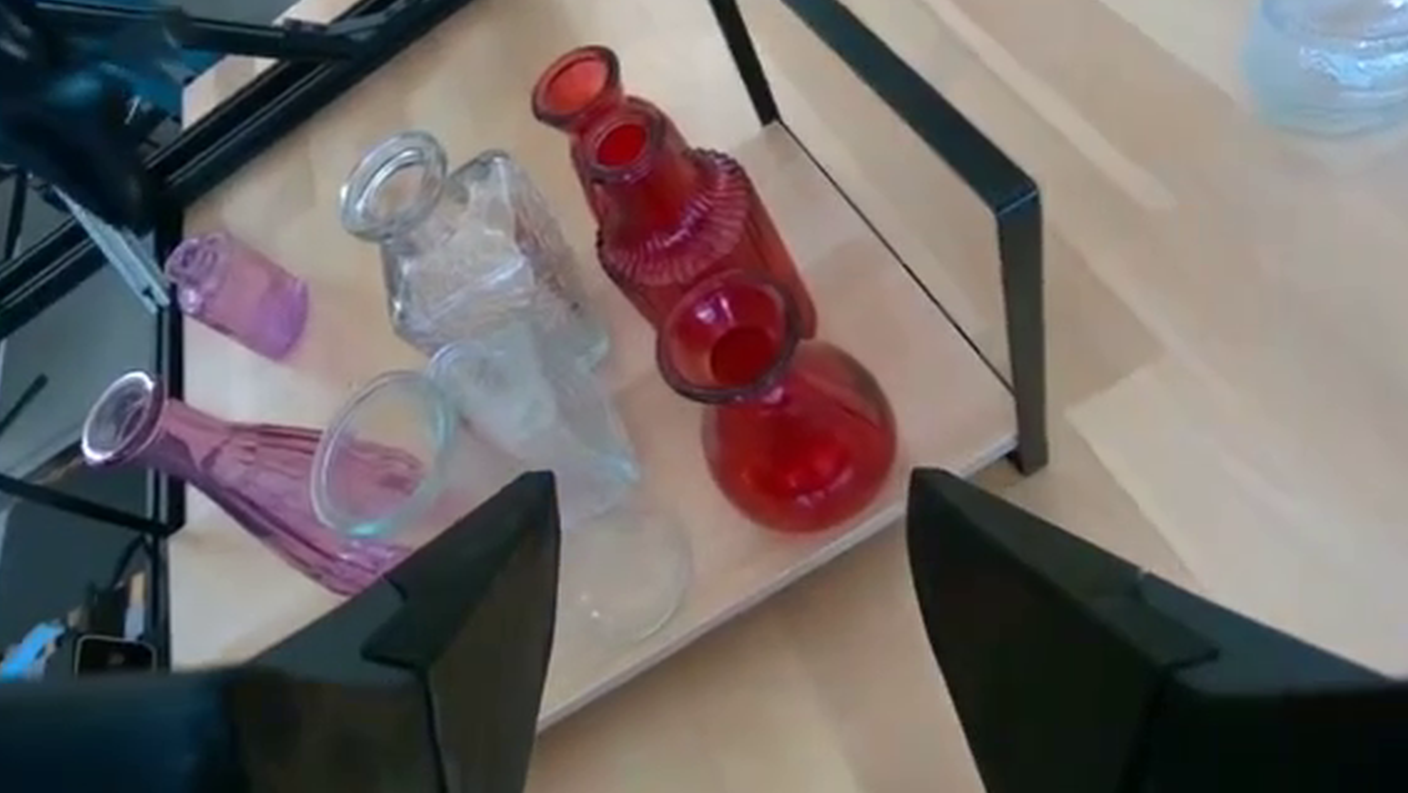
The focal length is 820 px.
(1) Is the red vase at pixel (801, 435) to the left or right of the pink vase at pixel (242, 462) in the image?
Solution: right
(2) is the red vase at pixel (801, 435) narrow enough for a gripper opening of 10 cm? Write 1 for yes and 0 for no.
Solution: 1
